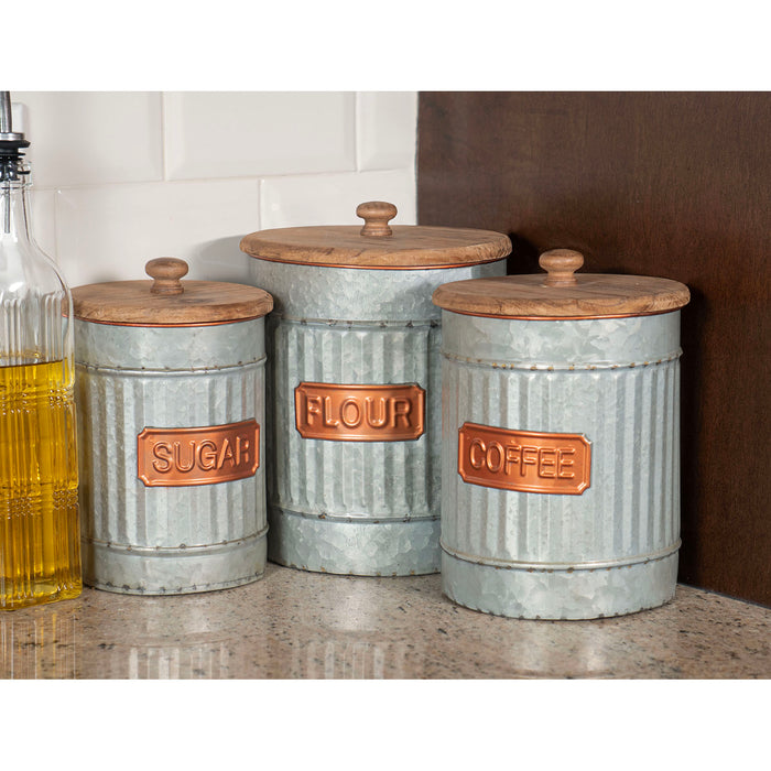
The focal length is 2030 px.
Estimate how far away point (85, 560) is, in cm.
144.9
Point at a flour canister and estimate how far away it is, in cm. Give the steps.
Location: (357, 387)
Edges: (344, 572), (373, 202)
Apparent span = sqrt((373 - 344)^2 + (572 - 202)^2) = 371 px
True span: about 26.6 cm
Depth = focal length * true span / apparent span = 2030 * 26.6 / 371 = 145.5 cm
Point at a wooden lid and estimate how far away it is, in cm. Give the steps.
Location: (378, 245)
Edges: (241, 242), (510, 245)
Apparent span = sqrt((510 - 241)^2 + (245 - 242)^2) = 269 px
True span: about 19.3 cm
Depth = focal length * true span / apparent span = 2030 * 19.3 / 269 = 145.6 cm
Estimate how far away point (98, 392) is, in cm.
141.0
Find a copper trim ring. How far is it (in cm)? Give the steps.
Location: (379, 268)
Edges: (251, 254), (505, 259)
Apparent span = sqrt((505 - 251)^2 + (259 - 254)^2) = 254 px
True span: about 18.2 cm
Depth = focal length * true span / apparent span = 2030 * 18.2 / 254 = 145.5 cm
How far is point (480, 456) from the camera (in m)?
1.37
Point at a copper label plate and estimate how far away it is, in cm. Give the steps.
Location: (524, 459)
Edges: (458, 452), (590, 468)
Apparent span = sqrt((590 - 458)^2 + (468 - 452)^2) = 133 px
True span: about 8.9 cm
Depth = focal length * true span / apparent span = 2030 * 8.9 / 133 = 135.8 cm
